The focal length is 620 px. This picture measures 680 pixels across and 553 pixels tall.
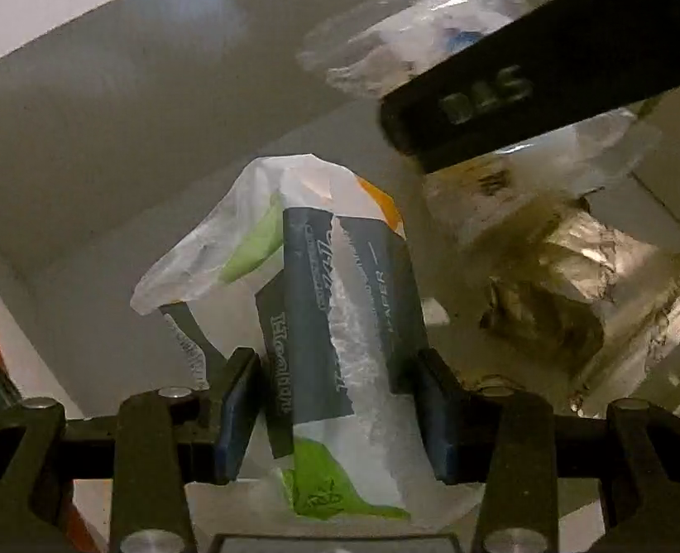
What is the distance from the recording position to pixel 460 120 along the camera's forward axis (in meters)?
0.113

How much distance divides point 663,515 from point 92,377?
21.1cm

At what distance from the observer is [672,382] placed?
0.231 metres

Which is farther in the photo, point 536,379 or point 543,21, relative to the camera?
point 536,379

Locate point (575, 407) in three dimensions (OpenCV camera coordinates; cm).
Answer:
(8.1, 4.7, 20.2)

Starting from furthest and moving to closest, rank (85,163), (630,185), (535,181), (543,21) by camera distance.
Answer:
(630,185)
(85,163)
(535,181)
(543,21)

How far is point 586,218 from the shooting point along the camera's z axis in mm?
225

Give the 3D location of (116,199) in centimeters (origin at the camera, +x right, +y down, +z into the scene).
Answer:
(-9.1, -3.0, 24.0)

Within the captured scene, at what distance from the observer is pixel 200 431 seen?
0.320 feet

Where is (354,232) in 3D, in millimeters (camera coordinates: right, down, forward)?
(3, -9, 130)

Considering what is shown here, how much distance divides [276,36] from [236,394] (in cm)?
16.3

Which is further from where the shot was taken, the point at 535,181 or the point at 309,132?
the point at 309,132

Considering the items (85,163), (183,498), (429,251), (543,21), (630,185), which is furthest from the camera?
(630,185)

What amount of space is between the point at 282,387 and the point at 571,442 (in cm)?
6.0

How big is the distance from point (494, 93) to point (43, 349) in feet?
0.596

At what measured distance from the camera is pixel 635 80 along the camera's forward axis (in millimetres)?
91

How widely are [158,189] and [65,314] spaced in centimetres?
6.6

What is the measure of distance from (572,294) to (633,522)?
0.151 m

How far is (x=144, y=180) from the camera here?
0.798 feet

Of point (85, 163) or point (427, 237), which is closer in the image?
point (85, 163)

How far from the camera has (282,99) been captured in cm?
26.0

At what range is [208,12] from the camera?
0.648 ft

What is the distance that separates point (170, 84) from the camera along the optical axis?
0.213 metres
